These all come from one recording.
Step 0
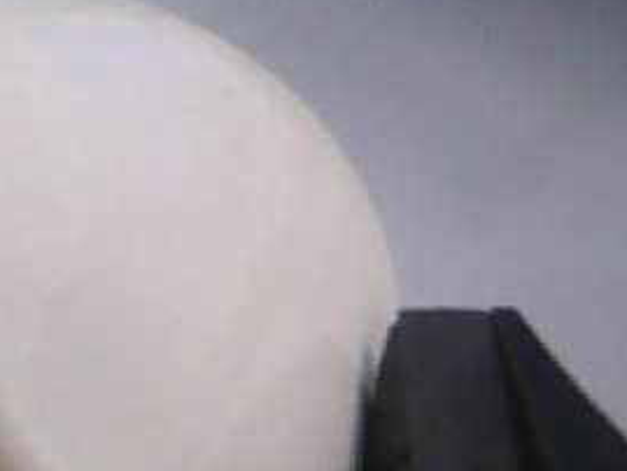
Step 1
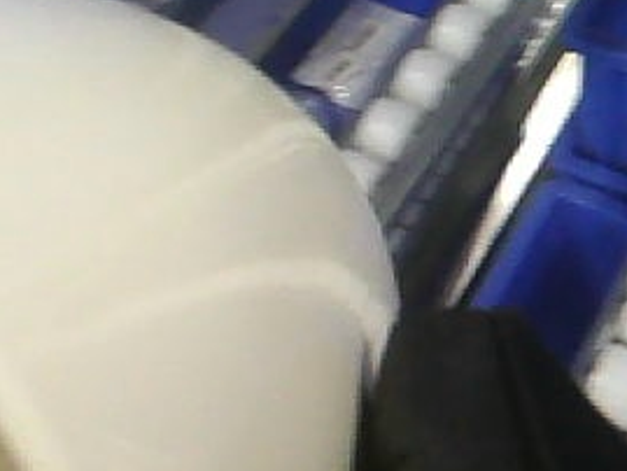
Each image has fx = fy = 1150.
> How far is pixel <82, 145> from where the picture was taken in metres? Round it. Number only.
0.1
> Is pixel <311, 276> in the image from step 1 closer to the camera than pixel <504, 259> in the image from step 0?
Yes.
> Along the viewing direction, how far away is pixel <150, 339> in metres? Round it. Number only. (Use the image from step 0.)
0.1
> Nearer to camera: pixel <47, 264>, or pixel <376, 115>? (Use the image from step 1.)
pixel <47, 264>
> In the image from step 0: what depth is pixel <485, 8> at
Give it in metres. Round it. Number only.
1.7
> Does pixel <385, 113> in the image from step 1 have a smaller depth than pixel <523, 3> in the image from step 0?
Yes.
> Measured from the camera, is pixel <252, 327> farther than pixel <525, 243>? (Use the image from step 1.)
No.
